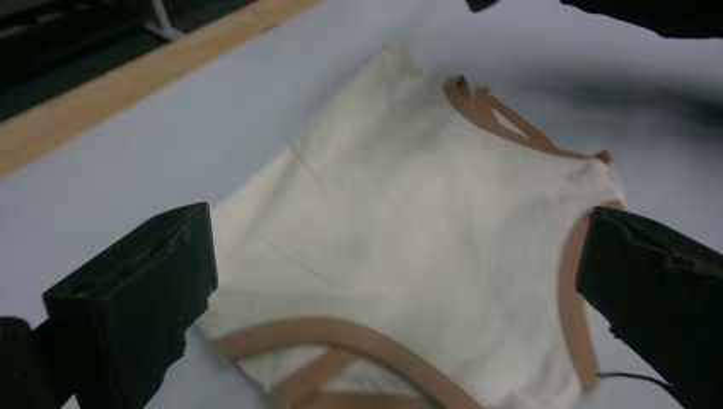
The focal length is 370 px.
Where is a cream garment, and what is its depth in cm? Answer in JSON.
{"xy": [393, 234], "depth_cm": 22.9}
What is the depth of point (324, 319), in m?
0.19
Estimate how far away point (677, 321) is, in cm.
6.4
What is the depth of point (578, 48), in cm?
39.3
